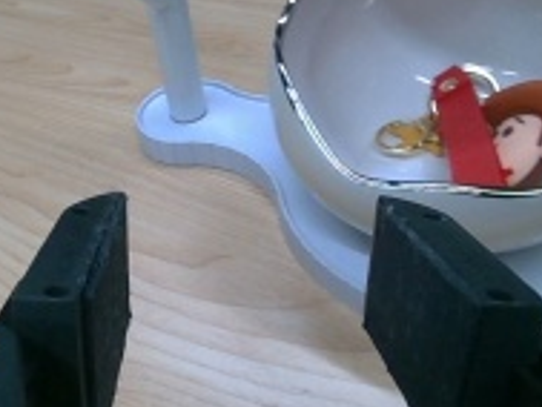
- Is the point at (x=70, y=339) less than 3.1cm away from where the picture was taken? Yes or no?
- No
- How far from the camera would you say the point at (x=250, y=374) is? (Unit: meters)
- 0.235m or so.
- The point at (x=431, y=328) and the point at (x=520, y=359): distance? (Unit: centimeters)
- I'd say 1.2cm.
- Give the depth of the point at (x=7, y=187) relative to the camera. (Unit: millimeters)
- Close to 324mm.
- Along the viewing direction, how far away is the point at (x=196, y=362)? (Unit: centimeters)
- I'd say 24.0cm.
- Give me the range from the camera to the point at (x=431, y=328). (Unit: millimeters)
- Looks like 85mm.
